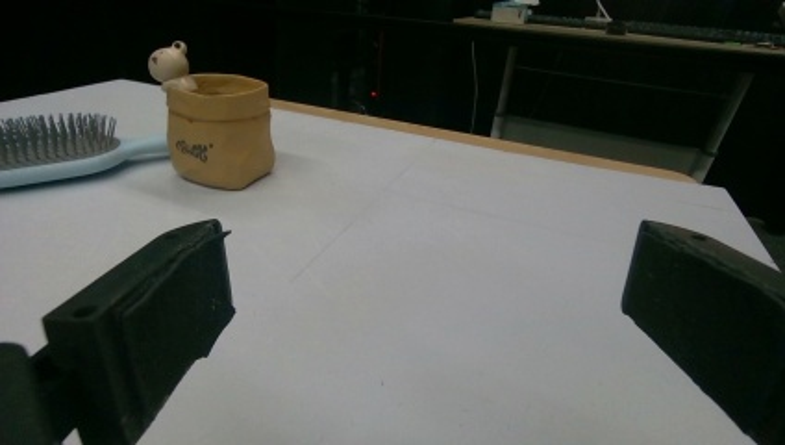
1. narrower than 5 cm, the pot at (221, 130)?
A) Yes B) No
B
